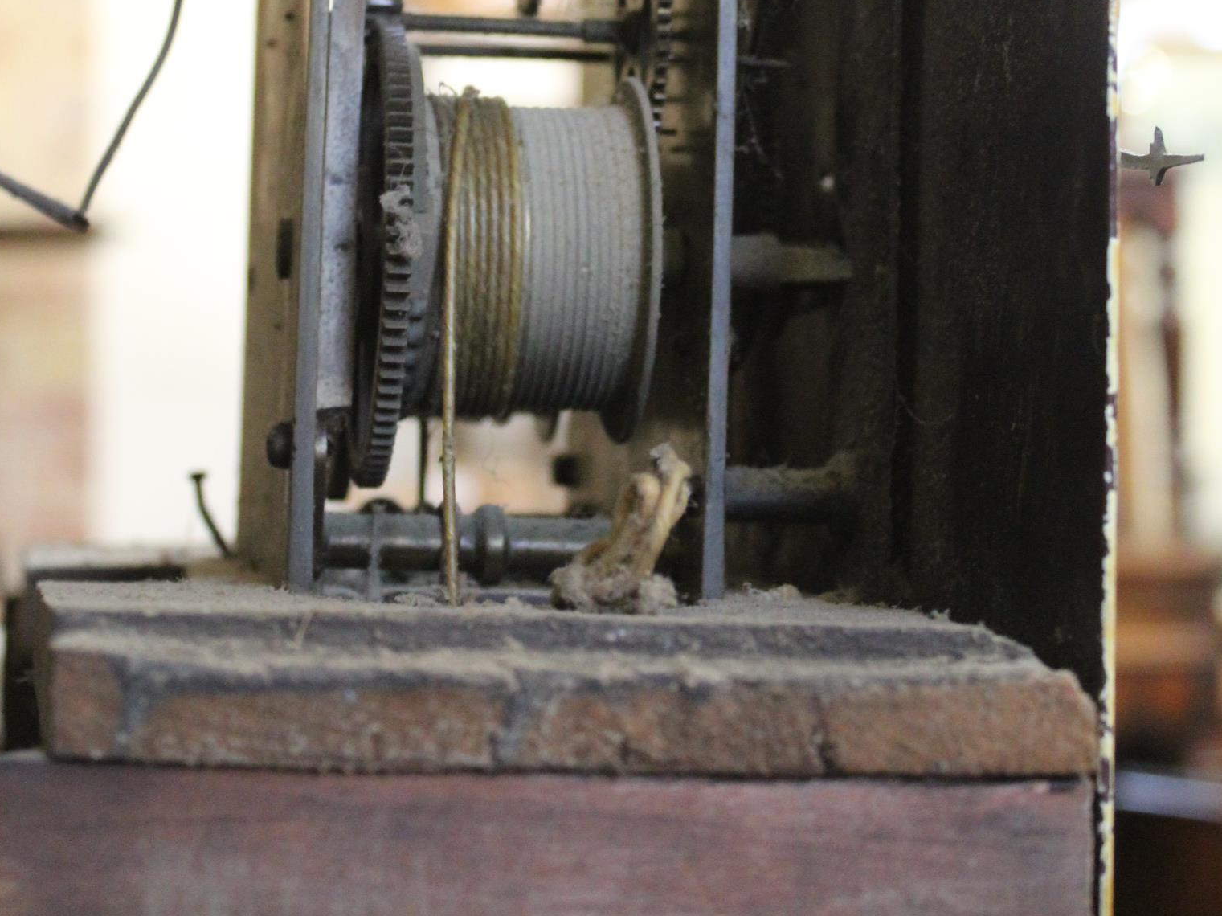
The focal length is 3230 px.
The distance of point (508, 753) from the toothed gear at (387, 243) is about 8.7 cm.
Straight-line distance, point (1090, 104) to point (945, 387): 5.9 cm.
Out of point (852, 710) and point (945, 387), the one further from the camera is point (945, 387).
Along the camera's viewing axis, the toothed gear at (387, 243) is 46.2 cm out.
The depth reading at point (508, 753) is 40.3 cm.
